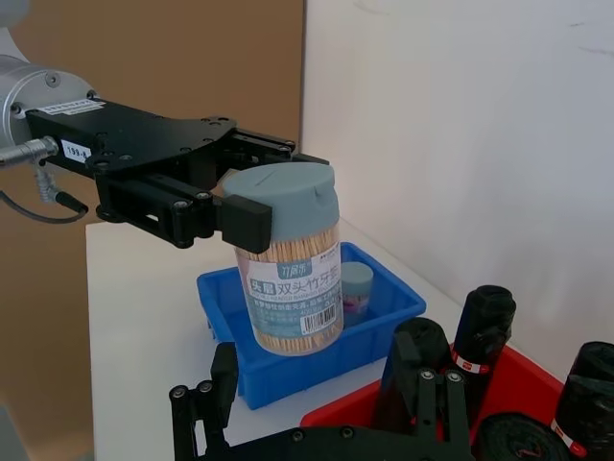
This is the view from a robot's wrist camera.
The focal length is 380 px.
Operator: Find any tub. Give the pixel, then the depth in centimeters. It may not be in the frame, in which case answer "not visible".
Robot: (288, 273), 15.7 centimetres
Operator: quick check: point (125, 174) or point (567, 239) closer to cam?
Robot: Weighing point (125, 174) against point (567, 239) for camera distance, the nearer is point (125, 174).
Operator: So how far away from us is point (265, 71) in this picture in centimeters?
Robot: The distance between the lens and point (265, 71) is 78.3 centimetres.
